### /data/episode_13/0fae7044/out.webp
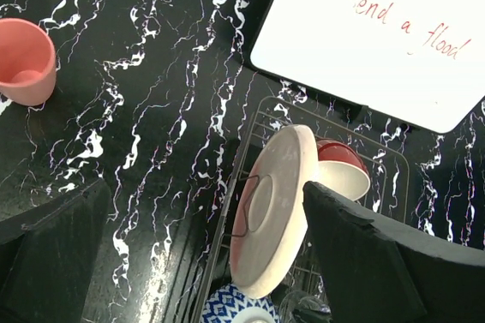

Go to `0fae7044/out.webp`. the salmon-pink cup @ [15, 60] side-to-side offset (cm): 24 to the left
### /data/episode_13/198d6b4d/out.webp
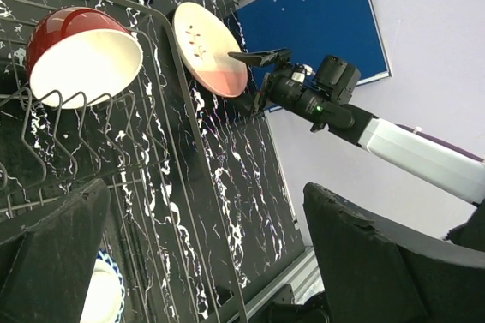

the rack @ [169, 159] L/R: left
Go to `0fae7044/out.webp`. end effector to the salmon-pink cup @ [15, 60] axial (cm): 26
